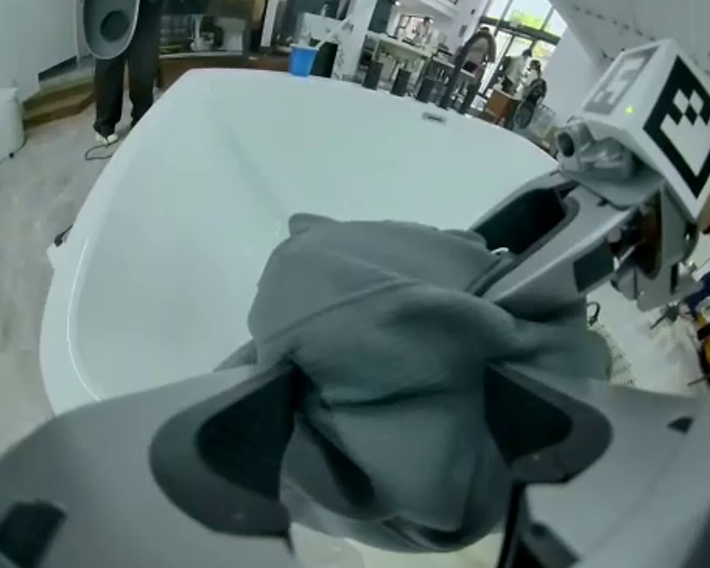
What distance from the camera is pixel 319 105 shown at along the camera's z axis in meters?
0.512

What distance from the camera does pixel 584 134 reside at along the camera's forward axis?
0.276 feet

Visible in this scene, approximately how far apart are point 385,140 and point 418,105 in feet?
0.527

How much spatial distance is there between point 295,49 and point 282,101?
0.137m

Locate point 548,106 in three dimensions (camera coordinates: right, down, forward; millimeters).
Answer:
(4235, -3909, 3195)

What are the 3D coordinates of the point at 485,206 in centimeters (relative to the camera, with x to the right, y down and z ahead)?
(64.0, -37.9, 100.1)

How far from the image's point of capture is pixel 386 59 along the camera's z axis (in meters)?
2.072

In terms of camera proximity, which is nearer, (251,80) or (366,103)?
(251,80)

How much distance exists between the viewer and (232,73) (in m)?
0.408

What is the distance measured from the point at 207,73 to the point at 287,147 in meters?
0.275

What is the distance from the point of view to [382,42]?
1660 millimetres

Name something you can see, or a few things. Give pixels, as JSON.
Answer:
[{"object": "cloth", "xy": [400, 350]}]

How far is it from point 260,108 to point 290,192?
24.7 cm

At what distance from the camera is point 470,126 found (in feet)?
2.256

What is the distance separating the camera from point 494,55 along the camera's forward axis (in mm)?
381

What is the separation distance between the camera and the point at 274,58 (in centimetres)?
167.9
